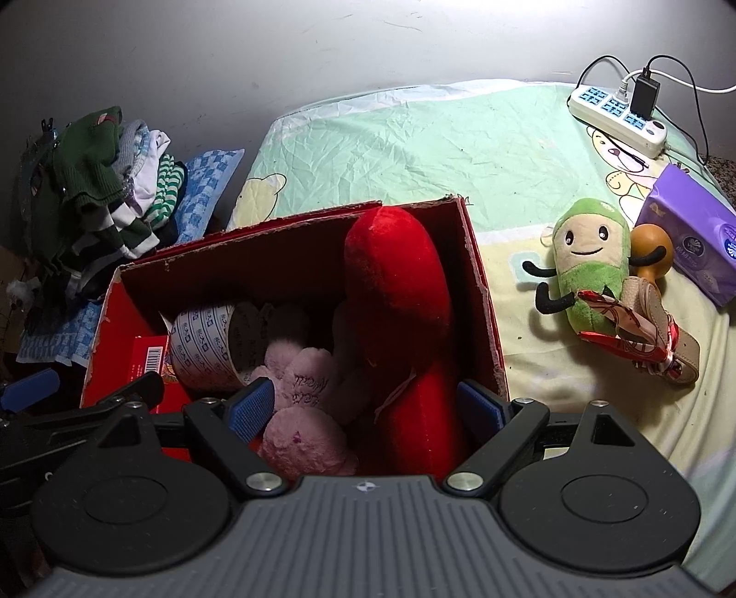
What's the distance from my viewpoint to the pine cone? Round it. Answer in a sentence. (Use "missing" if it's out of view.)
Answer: missing
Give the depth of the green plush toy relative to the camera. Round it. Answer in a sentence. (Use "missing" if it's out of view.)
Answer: That's 23 centimeters.
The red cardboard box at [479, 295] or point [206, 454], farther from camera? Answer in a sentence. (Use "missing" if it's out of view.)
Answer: I think the red cardboard box at [479, 295].
